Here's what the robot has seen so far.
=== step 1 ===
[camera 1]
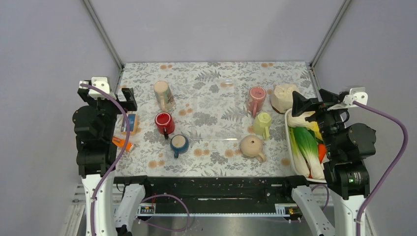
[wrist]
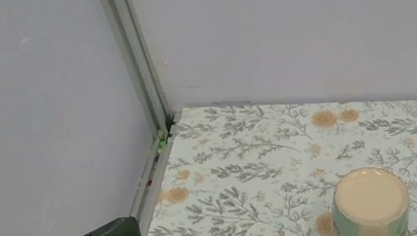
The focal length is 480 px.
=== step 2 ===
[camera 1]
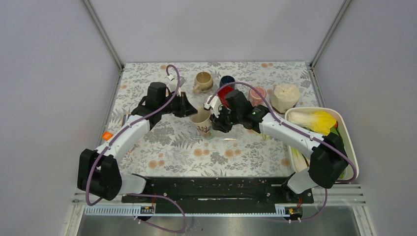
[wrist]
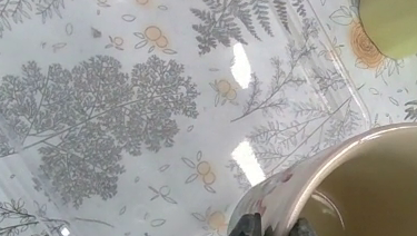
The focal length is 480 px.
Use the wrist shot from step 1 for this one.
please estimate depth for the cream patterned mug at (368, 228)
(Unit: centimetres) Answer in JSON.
{"value_cm": 43.4}
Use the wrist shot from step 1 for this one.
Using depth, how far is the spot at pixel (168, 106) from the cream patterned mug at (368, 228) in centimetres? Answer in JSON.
{"value_cm": 47.3}
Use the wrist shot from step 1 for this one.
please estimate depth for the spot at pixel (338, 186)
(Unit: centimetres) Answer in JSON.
{"value_cm": 46.9}
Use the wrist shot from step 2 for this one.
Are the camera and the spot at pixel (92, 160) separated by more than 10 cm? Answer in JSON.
{"value": true}
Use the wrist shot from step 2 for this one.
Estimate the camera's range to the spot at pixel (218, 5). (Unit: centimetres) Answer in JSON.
{"value_cm": 36.1}
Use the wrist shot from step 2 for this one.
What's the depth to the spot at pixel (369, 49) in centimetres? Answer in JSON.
{"value_cm": 41.8}
